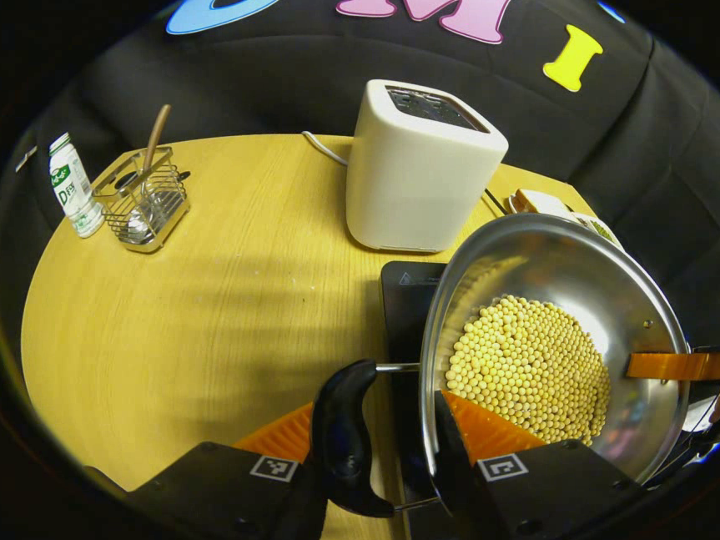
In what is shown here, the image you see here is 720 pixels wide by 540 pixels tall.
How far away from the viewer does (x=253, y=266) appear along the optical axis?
0.266 meters

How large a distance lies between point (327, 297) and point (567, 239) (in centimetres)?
22.6

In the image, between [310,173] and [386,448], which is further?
[310,173]

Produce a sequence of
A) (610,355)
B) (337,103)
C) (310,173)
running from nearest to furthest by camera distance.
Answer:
(610,355), (310,173), (337,103)

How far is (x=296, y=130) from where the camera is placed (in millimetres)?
519

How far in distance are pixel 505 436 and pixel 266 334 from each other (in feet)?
0.679

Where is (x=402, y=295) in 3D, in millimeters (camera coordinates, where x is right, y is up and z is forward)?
(34, -23, 209)

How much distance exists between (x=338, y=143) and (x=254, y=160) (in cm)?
15.6

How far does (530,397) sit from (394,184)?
21.4cm

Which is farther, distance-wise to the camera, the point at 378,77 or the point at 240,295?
the point at 378,77

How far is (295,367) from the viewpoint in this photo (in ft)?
0.688

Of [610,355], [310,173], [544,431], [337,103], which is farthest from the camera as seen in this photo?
[337,103]

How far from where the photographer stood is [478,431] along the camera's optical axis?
0.079 meters

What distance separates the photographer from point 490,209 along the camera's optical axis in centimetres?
34.7

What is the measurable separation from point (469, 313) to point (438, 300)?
0.076 metres

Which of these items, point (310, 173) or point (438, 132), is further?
point (310, 173)

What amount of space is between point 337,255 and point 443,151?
6.50 inches

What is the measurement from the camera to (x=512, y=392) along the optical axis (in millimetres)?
141

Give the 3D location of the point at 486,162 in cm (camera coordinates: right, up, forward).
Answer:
(10.1, 10.2, 18.5)

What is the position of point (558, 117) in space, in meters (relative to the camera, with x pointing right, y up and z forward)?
(0.518, 0.484, 0.455)

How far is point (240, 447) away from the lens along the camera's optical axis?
70 millimetres

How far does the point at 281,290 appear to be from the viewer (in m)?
0.254

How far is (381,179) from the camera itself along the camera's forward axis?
0.206 metres
